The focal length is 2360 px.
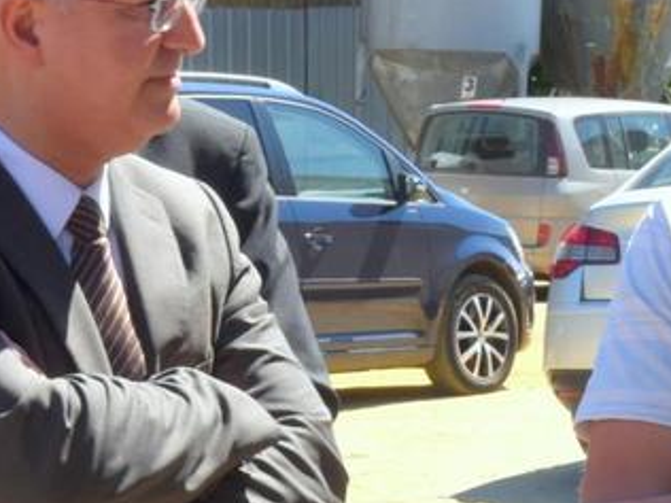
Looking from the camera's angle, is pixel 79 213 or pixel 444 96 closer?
pixel 79 213

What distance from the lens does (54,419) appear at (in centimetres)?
283

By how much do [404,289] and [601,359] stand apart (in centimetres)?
1160

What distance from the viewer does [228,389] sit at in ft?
10.00

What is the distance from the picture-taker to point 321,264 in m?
14.1

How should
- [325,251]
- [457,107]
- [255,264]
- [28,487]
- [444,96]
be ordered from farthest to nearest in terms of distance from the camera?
[444,96] > [457,107] > [325,251] > [255,264] > [28,487]

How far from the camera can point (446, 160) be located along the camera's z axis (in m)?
20.3

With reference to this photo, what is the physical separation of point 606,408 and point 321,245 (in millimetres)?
11183

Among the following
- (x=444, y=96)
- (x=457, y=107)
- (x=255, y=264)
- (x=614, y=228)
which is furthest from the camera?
(x=444, y=96)

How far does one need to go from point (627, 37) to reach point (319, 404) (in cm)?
2436

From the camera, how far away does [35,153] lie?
9.94 feet

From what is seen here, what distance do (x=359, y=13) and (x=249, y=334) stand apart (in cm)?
2570

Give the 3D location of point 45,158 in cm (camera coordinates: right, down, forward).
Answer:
(-37, -12, 304)

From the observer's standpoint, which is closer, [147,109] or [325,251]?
[147,109]

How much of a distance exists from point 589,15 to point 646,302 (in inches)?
983

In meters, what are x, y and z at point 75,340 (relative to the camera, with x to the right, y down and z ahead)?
(-0.33, 0.11, 2.98)

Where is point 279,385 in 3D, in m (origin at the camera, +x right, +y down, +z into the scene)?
(-0.08, 0.18, 3.25)

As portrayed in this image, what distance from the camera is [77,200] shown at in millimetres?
3052

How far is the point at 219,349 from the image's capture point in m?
3.26

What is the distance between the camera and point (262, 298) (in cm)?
351

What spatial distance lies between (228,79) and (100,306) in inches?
413

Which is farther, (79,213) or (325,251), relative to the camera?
(325,251)

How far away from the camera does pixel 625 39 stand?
2731 centimetres
